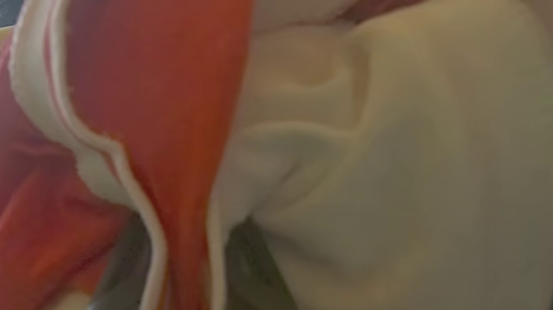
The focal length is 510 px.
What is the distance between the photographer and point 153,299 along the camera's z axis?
0.067 meters

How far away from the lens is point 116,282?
0.069 meters

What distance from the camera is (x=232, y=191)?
75mm

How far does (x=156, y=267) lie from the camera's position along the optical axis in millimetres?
69

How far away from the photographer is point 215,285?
70mm

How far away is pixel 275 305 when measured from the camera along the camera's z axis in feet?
0.219

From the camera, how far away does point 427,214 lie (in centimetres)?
7.6

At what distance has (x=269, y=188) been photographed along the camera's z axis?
0.253 ft

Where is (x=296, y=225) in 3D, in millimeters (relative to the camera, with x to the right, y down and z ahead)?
(3, 11, 78)

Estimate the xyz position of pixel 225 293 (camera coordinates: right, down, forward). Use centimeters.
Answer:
(-0.7, 1.9, 6.9)

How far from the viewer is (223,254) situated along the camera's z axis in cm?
7.3
